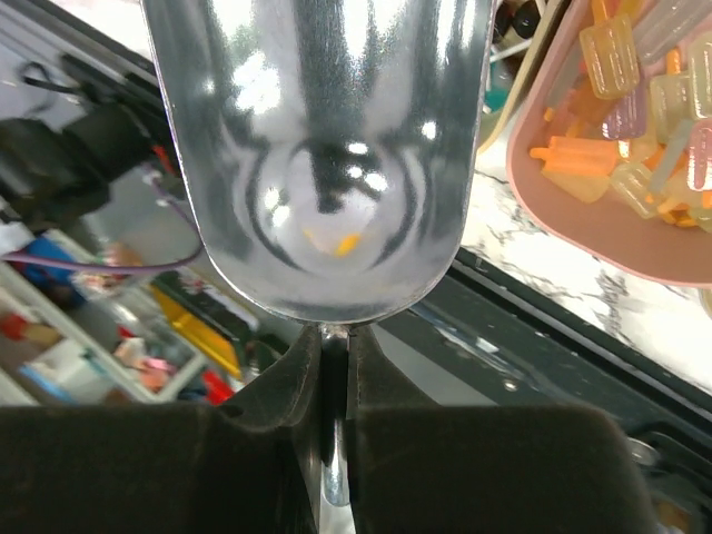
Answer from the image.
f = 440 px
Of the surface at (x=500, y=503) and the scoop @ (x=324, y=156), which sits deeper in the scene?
scoop @ (x=324, y=156)
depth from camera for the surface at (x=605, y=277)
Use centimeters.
24.1
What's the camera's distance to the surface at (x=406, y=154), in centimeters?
8.5
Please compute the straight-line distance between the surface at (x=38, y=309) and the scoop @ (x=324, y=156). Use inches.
101.4
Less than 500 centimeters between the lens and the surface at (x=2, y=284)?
yes
